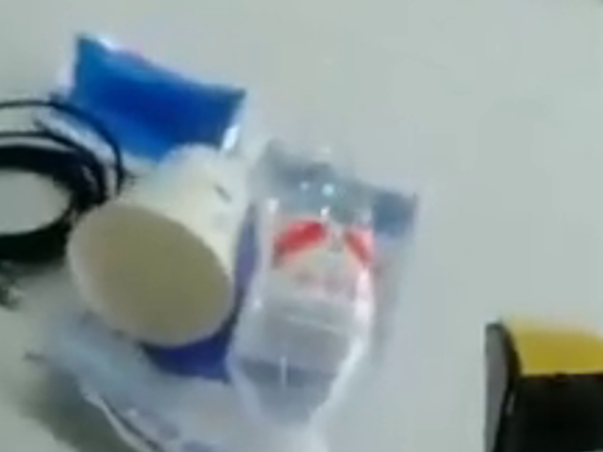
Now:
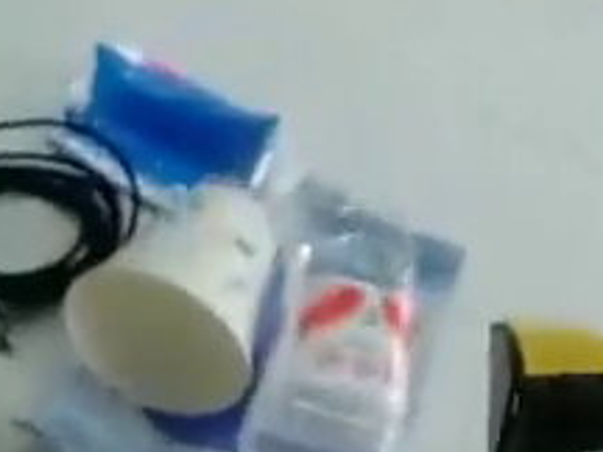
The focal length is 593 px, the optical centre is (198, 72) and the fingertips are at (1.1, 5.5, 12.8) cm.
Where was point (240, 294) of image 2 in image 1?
[222, 232]
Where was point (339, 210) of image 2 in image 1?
[303, 166]
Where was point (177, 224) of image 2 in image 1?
[160, 179]
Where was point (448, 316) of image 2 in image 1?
[408, 259]
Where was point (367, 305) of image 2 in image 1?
[331, 236]
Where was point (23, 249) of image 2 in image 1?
[21, 215]
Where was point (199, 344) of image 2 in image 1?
[190, 273]
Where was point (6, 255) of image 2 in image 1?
[6, 219]
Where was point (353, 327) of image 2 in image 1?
[320, 253]
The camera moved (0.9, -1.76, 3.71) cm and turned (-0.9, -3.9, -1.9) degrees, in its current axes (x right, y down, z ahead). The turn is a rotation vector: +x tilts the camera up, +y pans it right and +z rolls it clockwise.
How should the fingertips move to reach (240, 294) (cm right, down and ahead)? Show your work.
Same point in image 1: (222, 232)
Lens distortion: too large to triangulate
Depth ~ 19.3 cm
Right of the camera ~ 1.4 cm
Down from the camera ~ 7.6 cm
From the fingertips = (right, down, depth) - fingertips = (1.4, 7.6, 19.3) - (1.1, 5.5, 12.8) = (0.3, 2.1, 6.5) cm
Would closing now pinch that exact spot? no
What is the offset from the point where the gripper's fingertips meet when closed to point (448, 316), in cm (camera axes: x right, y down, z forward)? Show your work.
Same point in image 1: (408, 259)
Lens distortion: too large to triangulate
Depth ~ 26.8 cm
Right of the camera ~ 12.8 cm
Down from the camera ~ 12.6 cm
From the fingertips = (right, down, depth) - fingertips = (12.8, 12.6, 26.8) - (1.1, 5.5, 12.8) = (11.7, 7.1, 14.0) cm
Would closing now pinch that exact spot? no
